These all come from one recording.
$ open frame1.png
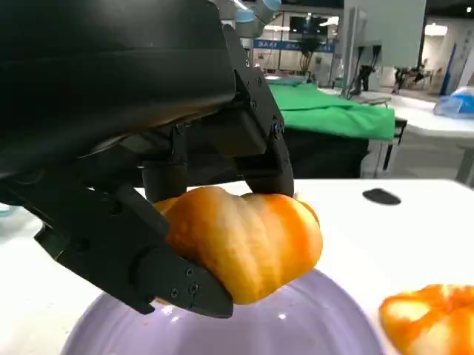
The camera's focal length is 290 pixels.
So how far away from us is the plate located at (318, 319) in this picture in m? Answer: In camera coordinates, the plate located at (318, 319) has a depth of 0.217 m.
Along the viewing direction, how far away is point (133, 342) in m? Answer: Relative to the camera, point (133, 342) sits at a depth of 0.202 m.
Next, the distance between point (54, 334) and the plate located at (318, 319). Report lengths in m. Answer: Point (54, 334) and the plate located at (318, 319) sit about 0.192 m from each other.
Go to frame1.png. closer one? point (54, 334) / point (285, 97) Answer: Checking point (54, 334) against point (285, 97), the one with less depth is point (54, 334).
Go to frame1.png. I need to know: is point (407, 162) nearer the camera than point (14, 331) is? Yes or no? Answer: no
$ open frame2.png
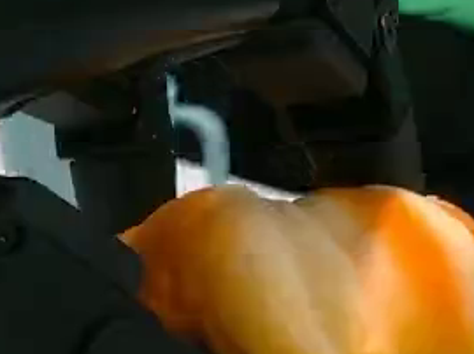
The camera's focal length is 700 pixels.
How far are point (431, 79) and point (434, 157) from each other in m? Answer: The estimated distance from point (434, 157) to point (431, 79) is 0.066 m.
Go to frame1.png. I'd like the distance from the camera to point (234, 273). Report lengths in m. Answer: Point (234, 273) appears at a camera distance of 0.108 m.
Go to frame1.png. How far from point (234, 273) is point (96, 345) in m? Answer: A string stretched from point (96, 345) to point (234, 273) would measure 0.144 m.
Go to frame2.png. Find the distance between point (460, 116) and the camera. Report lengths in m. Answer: Point (460, 116) has a depth from the camera of 0.576 m.
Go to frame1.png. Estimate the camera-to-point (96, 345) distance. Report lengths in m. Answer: The distance from the camera to point (96, 345) is 0.189 m.
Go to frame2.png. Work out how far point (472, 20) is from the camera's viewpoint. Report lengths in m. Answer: The range from the camera to point (472, 20) is 0.580 m.
